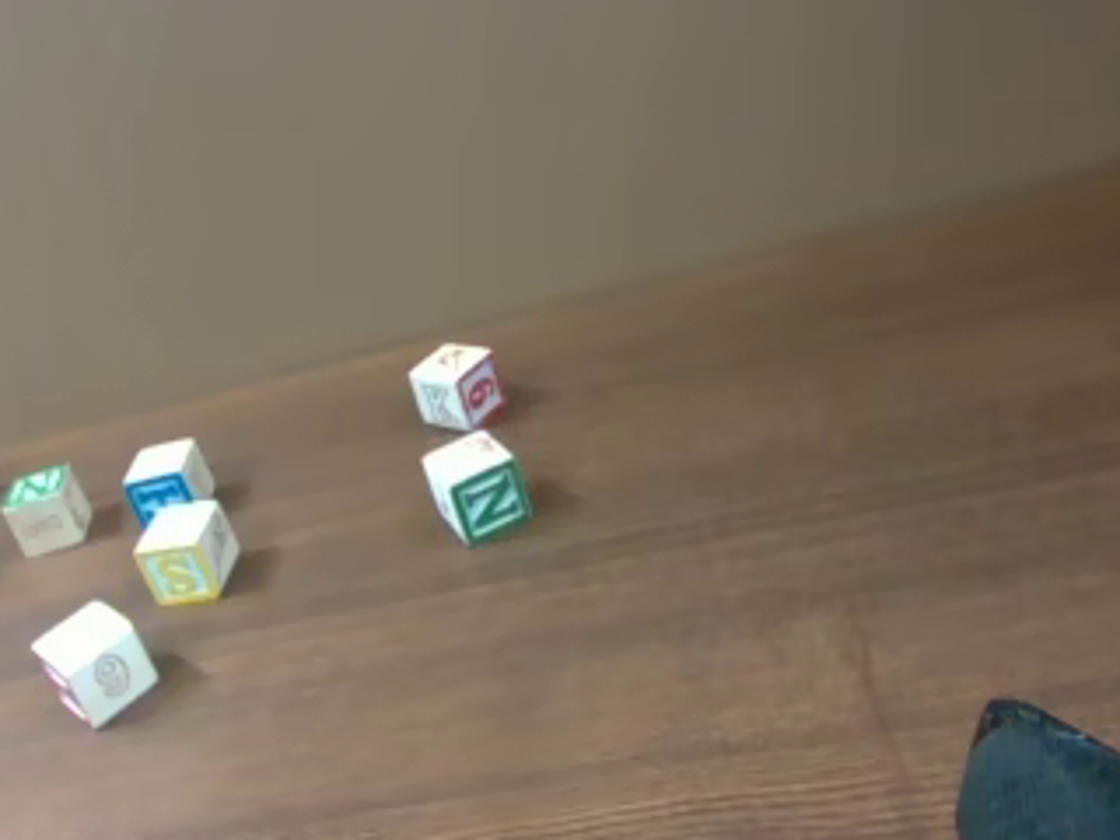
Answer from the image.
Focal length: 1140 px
Query: In the camera image, which way does the gripper travel when it goes straight from the topmost cube located at (453, 379) over to the yellow-faced cube located at (190, 547): right or left?
Result: left
Query: If this image were rotated 180 degrees, on which side of the yellow-faced cube located at (190, 547) would the topmost cube located at (453, 379) be, right or left?
Result: left
